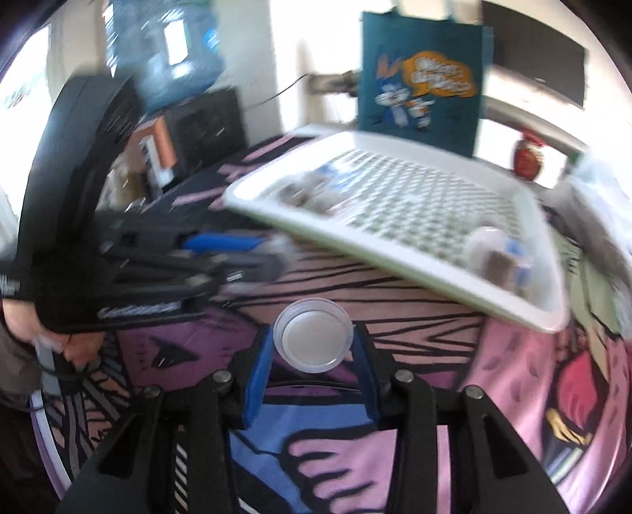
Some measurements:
How far away from the viewer does the spot at (370, 199) sit?
Answer:
Roughly 236 millimeters.
distance the spot at (232, 195) and the spot at (239, 468)
Answer:
Roughly 214 millimeters.
The spot at (460, 124) or the spot at (232, 195): which one is nearer the camera?
Answer:
The spot at (232, 195).
Of the spot at (239, 468) and the spot at (234, 308), which one is farther from the camera?
Answer:
The spot at (234, 308).
How far is the spot at (205, 400) located from the spot at (234, 308)?
Answer:
Roughly 106 millimeters.
